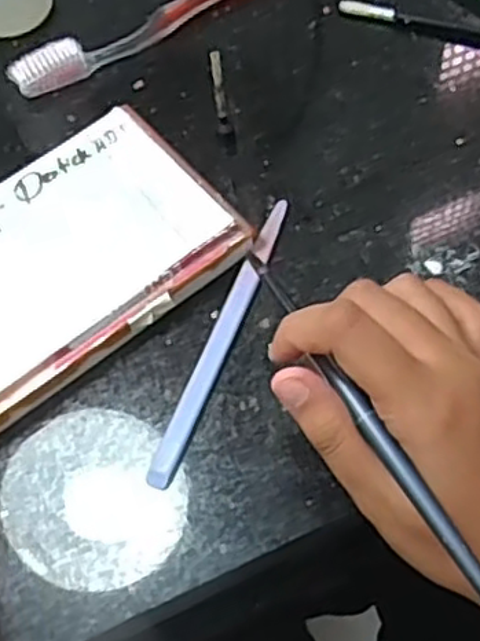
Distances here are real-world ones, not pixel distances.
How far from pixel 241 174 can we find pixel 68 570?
0.191 metres

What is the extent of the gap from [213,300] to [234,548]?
0.107 m

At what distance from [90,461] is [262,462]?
6.8cm

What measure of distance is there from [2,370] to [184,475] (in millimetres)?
83

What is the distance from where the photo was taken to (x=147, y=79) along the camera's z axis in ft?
1.381

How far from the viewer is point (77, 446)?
1.078 feet

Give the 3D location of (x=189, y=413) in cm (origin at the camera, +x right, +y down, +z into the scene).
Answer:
(-2.0, 3.8, 33.1)

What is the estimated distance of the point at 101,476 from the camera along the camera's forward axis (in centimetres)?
32.2

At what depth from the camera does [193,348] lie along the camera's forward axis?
0.345m

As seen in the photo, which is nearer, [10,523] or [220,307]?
[10,523]

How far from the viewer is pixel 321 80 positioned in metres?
0.411

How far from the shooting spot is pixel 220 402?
0.332 metres

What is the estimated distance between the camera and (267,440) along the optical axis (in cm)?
32.3

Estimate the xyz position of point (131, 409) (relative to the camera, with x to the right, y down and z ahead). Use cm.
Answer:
(-4.4, 3.6, 33.4)

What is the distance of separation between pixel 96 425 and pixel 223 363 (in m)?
0.057

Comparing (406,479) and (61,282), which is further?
(61,282)

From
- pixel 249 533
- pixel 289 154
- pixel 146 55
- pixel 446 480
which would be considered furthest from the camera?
pixel 146 55

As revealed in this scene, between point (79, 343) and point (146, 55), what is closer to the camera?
point (79, 343)

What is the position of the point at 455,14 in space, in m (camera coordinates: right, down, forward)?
(0.111, -0.157, 0.426)

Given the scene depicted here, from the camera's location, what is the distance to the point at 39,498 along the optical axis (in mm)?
320

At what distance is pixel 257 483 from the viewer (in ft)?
1.033

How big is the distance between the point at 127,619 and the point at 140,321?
4.62 inches

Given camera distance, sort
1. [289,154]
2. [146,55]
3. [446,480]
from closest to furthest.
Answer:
[446,480] < [289,154] < [146,55]
